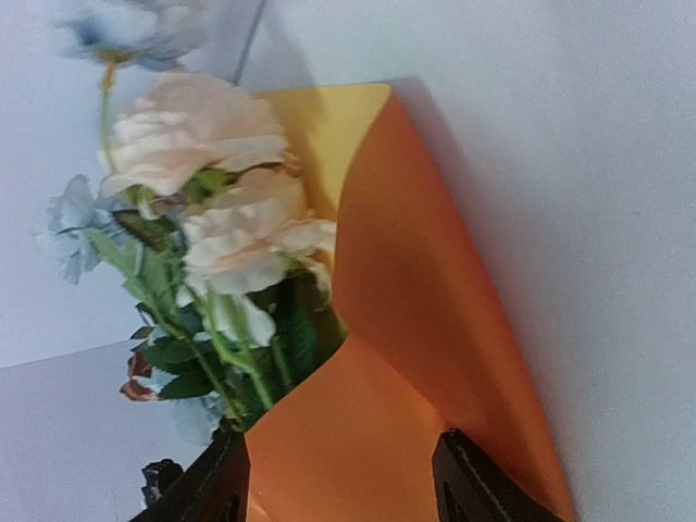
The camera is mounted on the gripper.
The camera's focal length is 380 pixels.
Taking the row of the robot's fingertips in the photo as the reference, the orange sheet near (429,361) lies above it.
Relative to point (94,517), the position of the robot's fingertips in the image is higher.
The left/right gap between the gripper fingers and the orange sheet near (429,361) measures 2 centimetres right.
